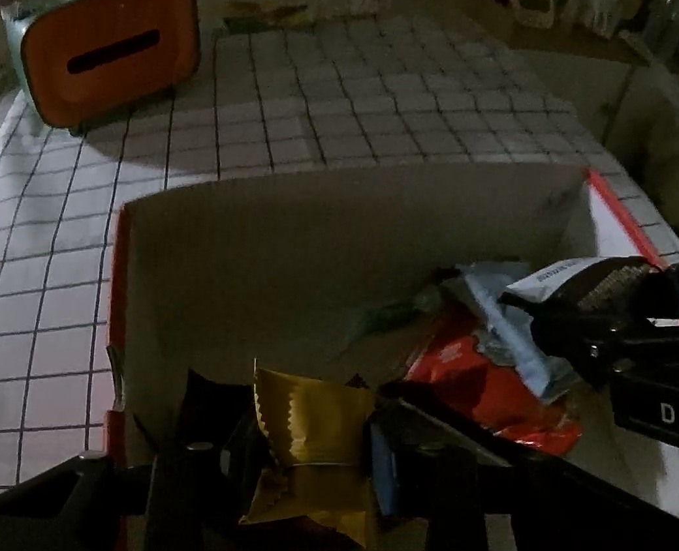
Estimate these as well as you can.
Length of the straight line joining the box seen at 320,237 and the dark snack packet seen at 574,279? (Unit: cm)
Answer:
14.4 cm.
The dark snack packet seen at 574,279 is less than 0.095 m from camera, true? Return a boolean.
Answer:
False
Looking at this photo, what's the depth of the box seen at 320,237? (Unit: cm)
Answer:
27.4 cm.
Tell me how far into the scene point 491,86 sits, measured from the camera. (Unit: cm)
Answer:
55.3 cm.
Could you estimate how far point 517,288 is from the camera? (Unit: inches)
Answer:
7.3 in.
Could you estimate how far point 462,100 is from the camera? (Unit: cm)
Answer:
52.0 cm.
